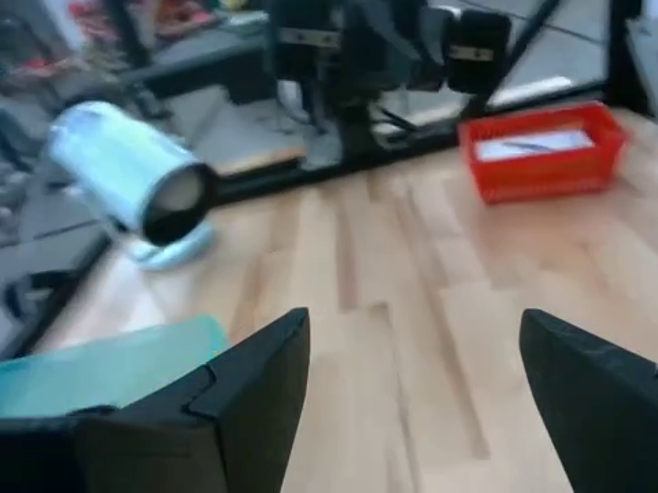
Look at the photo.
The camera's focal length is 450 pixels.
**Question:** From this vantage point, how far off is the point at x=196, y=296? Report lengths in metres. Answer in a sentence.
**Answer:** The range from the camera to the point at x=196, y=296 is 0.542 metres.

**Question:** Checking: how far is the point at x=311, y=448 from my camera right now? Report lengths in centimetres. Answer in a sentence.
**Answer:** The point at x=311, y=448 sits 31.9 centimetres from the camera.

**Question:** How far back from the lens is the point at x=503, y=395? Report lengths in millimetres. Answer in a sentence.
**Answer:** The depth of the point at x=503, y=395 is 304 millimetres.

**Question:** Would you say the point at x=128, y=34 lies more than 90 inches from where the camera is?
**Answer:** no

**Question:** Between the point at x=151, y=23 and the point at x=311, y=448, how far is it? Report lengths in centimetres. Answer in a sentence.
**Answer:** The distance from the point at x=311, y=448 to the point at x=151, y=23 is 93.7 centimetres.

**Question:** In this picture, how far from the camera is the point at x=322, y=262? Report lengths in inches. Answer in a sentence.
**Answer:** The range from the camera to the point at x=322, y=262 is 20.7 inches.

